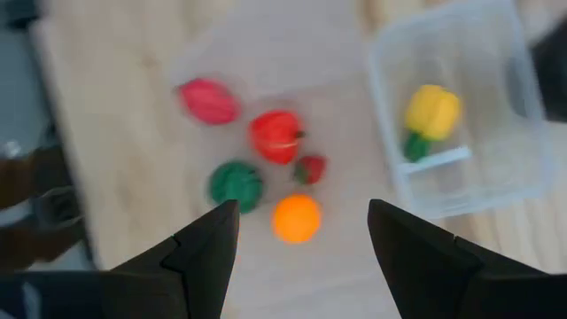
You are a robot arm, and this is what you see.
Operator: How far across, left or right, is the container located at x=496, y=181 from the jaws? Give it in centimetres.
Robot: Right by 23cm.
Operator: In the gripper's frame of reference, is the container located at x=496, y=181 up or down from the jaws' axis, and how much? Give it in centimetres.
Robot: Down by 8cm.
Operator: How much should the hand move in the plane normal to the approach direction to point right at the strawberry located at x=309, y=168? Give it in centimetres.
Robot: Right by 2cm; down by 6cm.
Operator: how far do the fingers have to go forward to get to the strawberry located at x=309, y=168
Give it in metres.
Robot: 0.20m.
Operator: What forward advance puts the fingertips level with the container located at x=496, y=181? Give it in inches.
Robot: 8in.
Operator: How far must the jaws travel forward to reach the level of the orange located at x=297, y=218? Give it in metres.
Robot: 0.17m.
